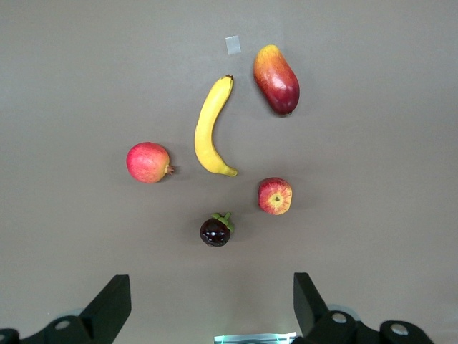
Q: Based on this photo, does the end effector appear left of the apple? Format: JSON
A: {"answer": true}
Q: Is the straight-line separation between the banana and the gripper's fingertips more than 790 millimetres? Format: JSON
A: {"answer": false}
Q: On screen, is the banana positioned down or up compared with the apple? Format: JSON
A: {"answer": "up"}
